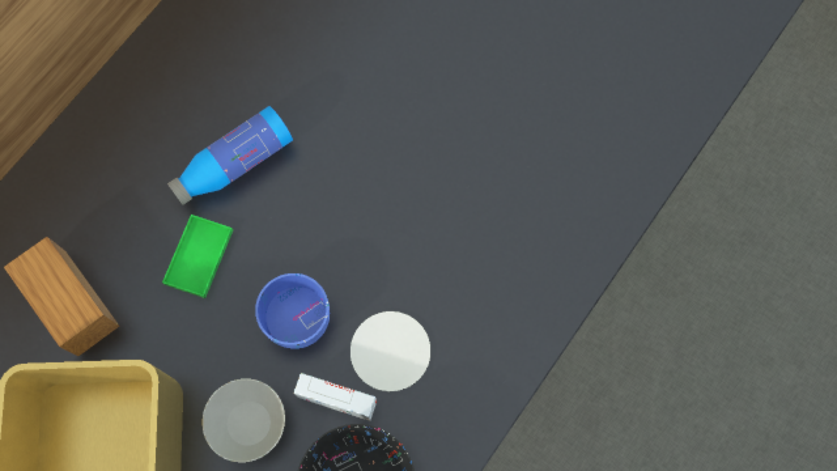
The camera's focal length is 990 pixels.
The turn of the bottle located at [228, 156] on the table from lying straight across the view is 37°.
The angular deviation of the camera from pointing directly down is 17°.
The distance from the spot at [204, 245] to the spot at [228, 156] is 4 inches.
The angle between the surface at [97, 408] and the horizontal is 0°.
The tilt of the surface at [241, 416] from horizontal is 0°.
